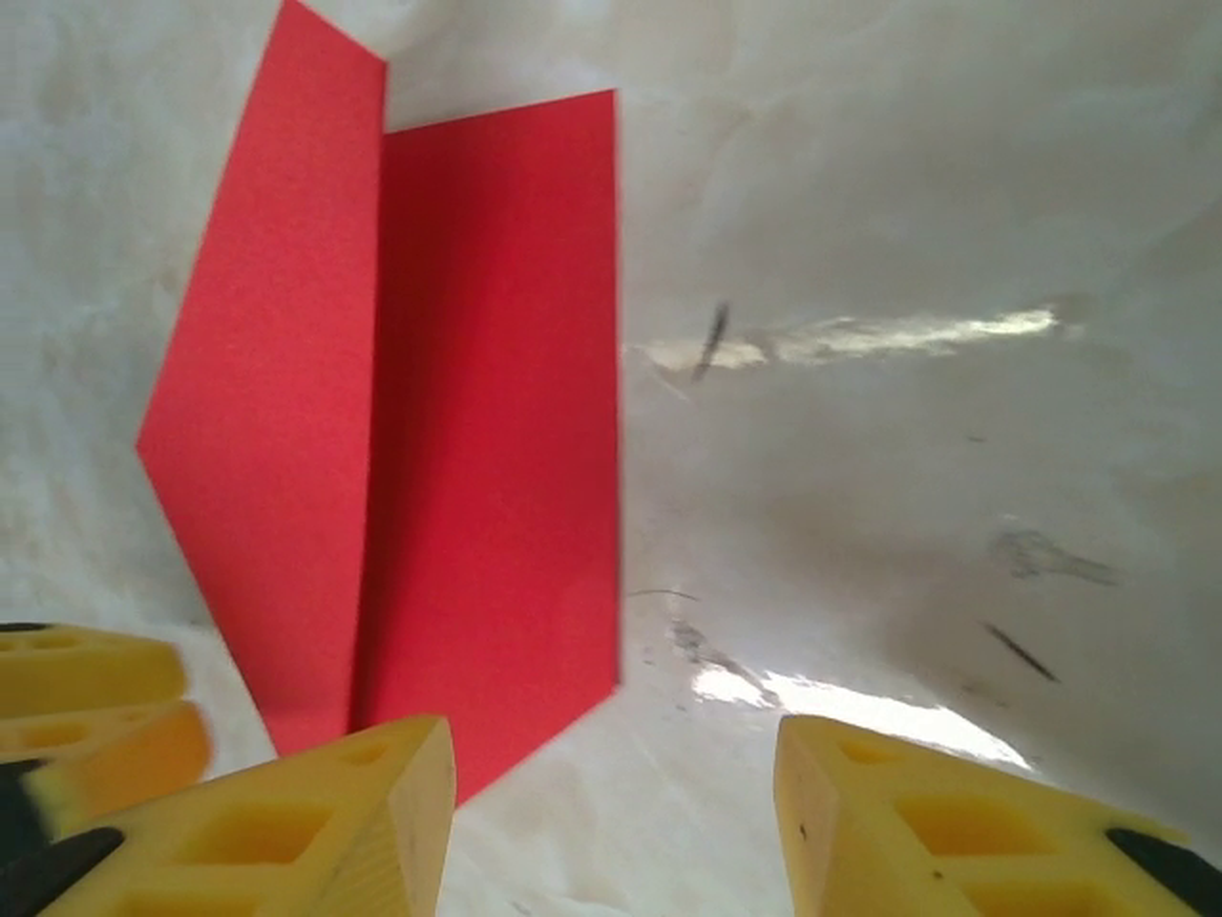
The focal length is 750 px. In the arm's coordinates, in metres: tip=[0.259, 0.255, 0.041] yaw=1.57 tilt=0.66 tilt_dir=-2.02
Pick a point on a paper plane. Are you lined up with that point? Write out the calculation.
Paper plane: pixel (442, 440)
Going straight down, the gripper lands at: (735, 656)
Offset right in the picture ≈ -0.064 m
Offset up in the picture ≈ 0.030 m
Picture right, in the arm's axes = (cos(yaw), sin(yaw)) = (cos(1.57), sin(1.57)) = (0.001, 1.000)
Picture up, in the arm's axes = (-sin(yaw), cos(yaw)) = (-1.000, 0.001)
Move = offset right × picture right + offset up × picture up = -0.064 × (0.001, 1.000) + 0.030 × (-1.000, 0.001) = (-0.030, -0.064) m
Goal = tip + move = (0.259, 0.255) + (-0.030, -0.064) = (0.229, 0.191) m
Length of the move = √((-0.030)² + (-0.064)²) = 0.071 m
Lined up (within 0.02 m)? 0.071 ≥ 0.02, so no
